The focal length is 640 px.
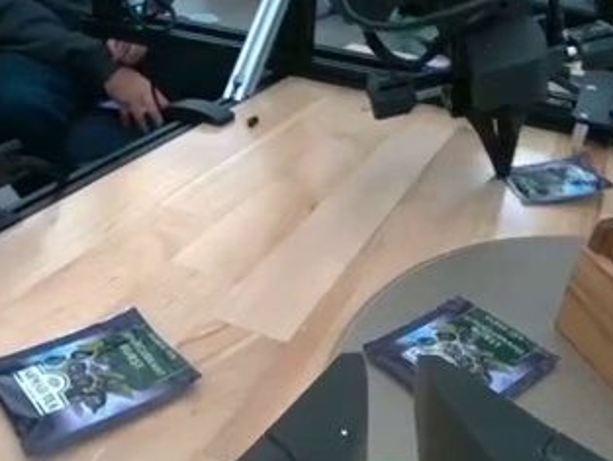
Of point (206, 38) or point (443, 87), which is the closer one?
point (443, 87)

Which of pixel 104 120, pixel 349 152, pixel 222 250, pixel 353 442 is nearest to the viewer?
pixel 353 442

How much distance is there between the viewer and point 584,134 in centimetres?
58.1

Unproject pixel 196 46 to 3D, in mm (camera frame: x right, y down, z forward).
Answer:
(-125, -211, 753)

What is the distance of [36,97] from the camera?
1.246 metres

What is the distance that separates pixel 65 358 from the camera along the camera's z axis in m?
0.286

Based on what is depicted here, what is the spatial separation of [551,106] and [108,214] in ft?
1.406

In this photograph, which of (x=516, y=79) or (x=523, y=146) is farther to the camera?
(x=523, y=146)

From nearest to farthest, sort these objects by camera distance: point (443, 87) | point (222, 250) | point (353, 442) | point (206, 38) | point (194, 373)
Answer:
point (353, 442) → point (194, 373) → point (222, 250) → point (443, 87) → point (206, 38)

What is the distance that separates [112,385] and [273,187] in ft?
0.726

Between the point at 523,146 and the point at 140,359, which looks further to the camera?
the point at 523,146

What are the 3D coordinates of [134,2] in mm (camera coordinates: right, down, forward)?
(-203, -269, 782)

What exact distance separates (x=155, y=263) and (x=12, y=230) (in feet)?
0.311

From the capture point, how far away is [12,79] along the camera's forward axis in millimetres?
1273

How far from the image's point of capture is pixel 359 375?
0.093 meters

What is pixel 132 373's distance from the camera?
28.1 centimetres

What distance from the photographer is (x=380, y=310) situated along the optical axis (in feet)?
1.104

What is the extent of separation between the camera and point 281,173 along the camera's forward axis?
484mm

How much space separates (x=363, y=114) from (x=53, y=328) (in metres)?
0.384

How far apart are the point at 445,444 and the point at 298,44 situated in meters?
0.643

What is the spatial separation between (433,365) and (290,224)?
32.2 cm

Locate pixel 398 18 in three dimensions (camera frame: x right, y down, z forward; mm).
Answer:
(58, -130, 399)

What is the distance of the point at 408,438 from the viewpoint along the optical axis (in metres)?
0.258
